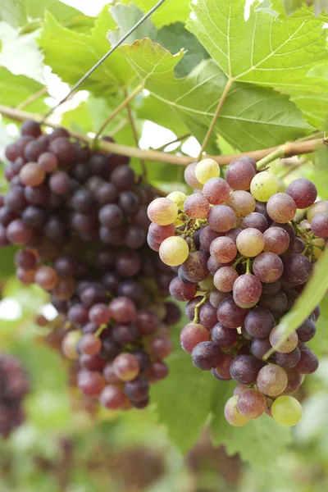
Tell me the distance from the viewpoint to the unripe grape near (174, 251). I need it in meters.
0.472 m

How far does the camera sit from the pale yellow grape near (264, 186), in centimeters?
48.4 cm

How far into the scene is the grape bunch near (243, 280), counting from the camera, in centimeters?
45.4 cm

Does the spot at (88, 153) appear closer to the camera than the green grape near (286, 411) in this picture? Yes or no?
No

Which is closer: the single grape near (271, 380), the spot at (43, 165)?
The single grape near (271, 380)

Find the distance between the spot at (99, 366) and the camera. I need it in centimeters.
65.9 cm

